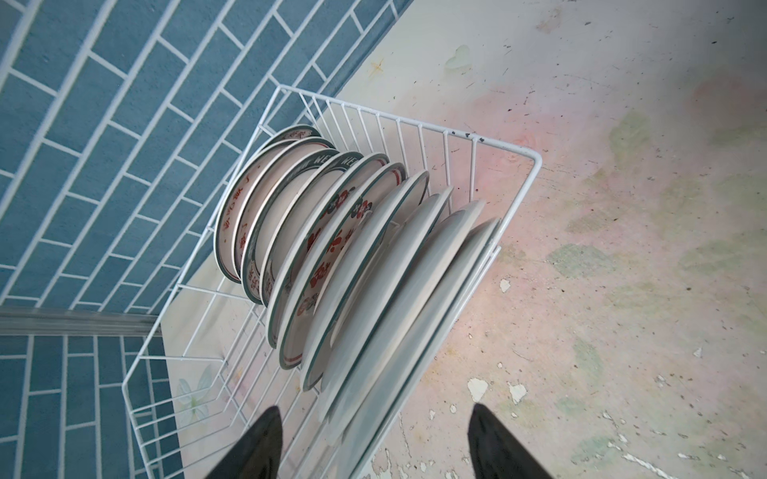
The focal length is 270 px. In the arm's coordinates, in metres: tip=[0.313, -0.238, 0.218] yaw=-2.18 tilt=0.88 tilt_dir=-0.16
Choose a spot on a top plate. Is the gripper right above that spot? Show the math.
Top plate: pixel (400, 253)
Going straight down, the gripper lands at: (466, 373)
Error right in the picture ~ -0.001 m
Error up in the picture ~ 0.068 m
Picture right, in the arm's axes = (cos(yaw), sin(yaw)) = (cos(-2.18), sin(-2.18)) = (-0.572, -0.820)
Picture up, in the arm's axes = (-sin(yaw), cos(yaw)) = (0.820, -0.572)
Move = error right * picture right + error up * picture up = -0.001 * (-0.572, -0.820) + 0.068 * (0.820, -0.572) = (0.056, -0.038) m
Target = tip + move = (0.313, -0.238) + (0.056, -0.038) = (0.369, -0.276) m
Length of the move = sqrt(0.056**2 + (-0.038)**2) = 0.068 m
Lined up (within 0.02 m)? 0.068 >= 0.02, so no
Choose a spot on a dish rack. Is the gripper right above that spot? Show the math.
Dish rack: pixel (241, 391)
Going straight down, the gripper lands at: (466, 373)
Error right in the picture ~ -0.346 m
Error up in the picture ~ -0.033 m
Picture right, in the arm's axes = (cos(yaw), sin(yaw)) = (cos(-2.18), sin(-2.18)) = (-0.572, -0.820)
Picture up, in the arm's axes = (-sin(yaw), cos(yaw)) = (0.820, -0.572)
Move = error right * picture right + error up * picture up = -0.346 * (-0.572, -0.820) + (-0.033) * (0.820, -0.572) = (0.171, 0.303) m
Target = tip + move = (0.313, -0.238) + (0.171, 0.303) = (0.484, 0.065) m
Length of the move = sqrt(0.171**2 + 0.303**2) = 0.348 m
Lined up (within 0.02 m)? 0.348 >= 0.02, so no
